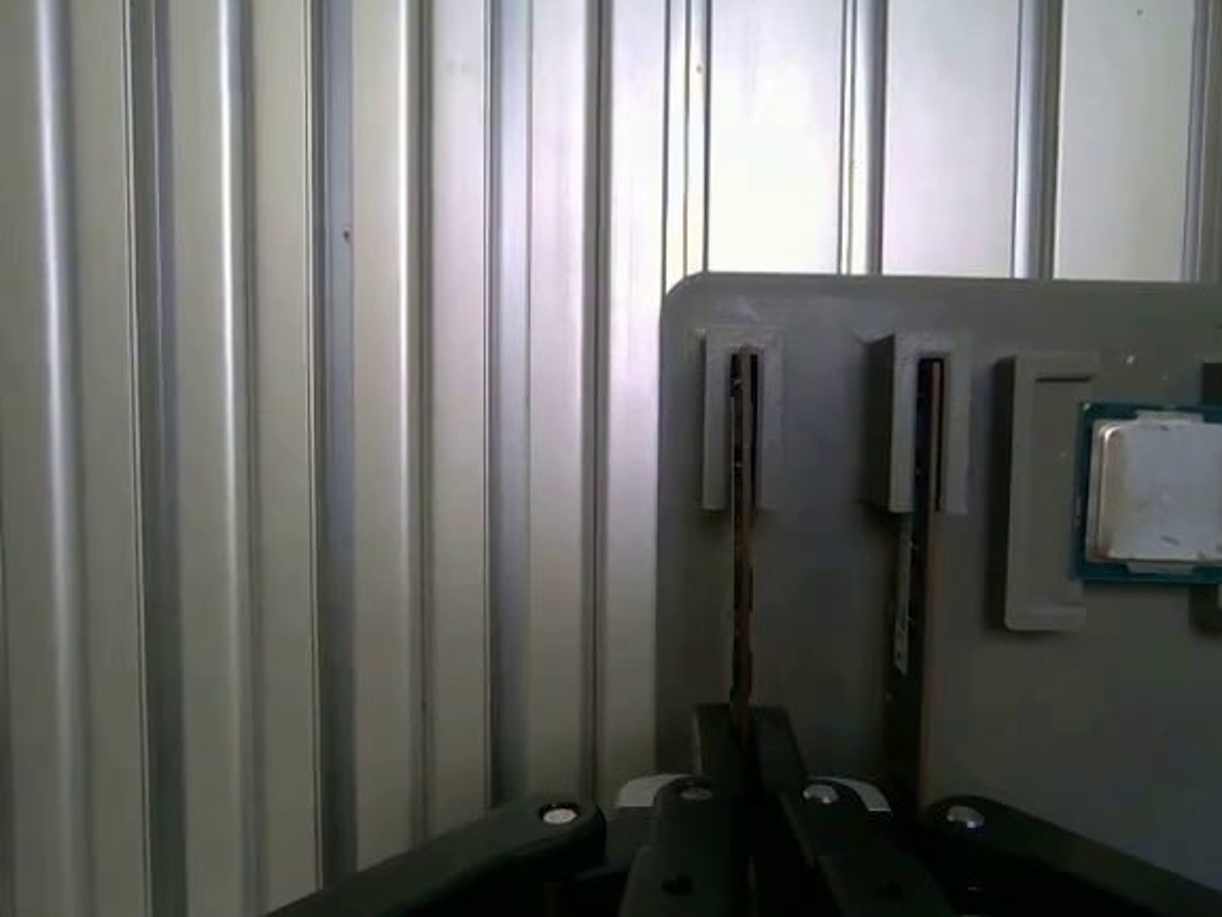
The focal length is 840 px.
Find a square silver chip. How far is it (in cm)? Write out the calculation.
Position in the image: (1167, 470)
Edge pixels: (1160, 569), (1170, 412)
Span in the image = sqrt((1170 - 1160)^2 + (569 - 412)^2) = 157 px
True span: about 3.3 cm
Distance from the camera = focal length * true span / span in the image = 840 * 3.3 / 157 = 17.7 cm
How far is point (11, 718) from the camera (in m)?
0.192
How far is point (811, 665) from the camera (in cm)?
18.6
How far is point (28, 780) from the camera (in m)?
0.193
